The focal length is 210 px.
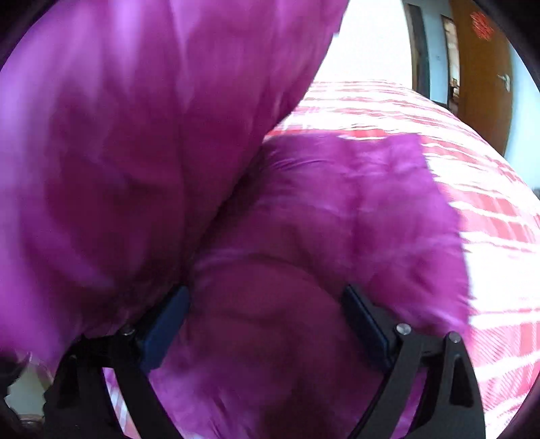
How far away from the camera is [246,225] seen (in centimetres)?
14.6

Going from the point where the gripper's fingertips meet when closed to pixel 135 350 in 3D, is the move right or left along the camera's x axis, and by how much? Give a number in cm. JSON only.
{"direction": "left", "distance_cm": 4.7}

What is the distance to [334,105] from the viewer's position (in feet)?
1.375

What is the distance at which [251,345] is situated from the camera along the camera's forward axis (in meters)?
0.091

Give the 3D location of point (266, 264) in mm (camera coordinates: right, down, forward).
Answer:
(2, 20, 123)

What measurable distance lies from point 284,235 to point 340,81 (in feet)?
3.309

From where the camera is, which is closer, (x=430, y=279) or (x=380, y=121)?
(x=430, y=279)

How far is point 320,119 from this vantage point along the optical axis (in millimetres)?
351

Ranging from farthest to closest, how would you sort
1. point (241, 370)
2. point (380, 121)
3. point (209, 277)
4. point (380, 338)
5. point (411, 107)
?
point (411, 107), point (380, 121), point (209, 277), point (241, 370), point (380, 338)

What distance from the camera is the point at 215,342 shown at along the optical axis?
0.094m

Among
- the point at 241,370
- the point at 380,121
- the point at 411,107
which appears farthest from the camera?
the point at 411,107

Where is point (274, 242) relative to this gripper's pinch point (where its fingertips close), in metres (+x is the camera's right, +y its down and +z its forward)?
(0.007, -0.029, 0.005)

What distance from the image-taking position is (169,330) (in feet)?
0.267

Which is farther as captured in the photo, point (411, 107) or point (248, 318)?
point (411, 107)

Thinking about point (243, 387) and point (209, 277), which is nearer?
point (243, 387)

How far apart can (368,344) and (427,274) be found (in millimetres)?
64

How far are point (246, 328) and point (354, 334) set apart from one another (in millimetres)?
55

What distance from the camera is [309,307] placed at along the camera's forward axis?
99 mm

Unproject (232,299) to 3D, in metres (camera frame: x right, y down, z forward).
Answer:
(-0.018, 0.039, 0.111)

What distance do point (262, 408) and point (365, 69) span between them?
2272mm

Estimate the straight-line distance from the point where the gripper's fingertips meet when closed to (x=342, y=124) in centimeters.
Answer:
33.2

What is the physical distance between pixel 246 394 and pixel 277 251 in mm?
87

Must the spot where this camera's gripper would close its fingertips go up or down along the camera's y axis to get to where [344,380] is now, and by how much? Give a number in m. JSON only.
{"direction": "down", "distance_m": 0.032}

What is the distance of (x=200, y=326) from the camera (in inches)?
4.05

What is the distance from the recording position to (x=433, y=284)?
8.8 centimetres

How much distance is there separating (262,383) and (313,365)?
0.026 meters

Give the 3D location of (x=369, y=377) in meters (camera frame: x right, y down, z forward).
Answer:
(0.049, 0.067, 0.068)
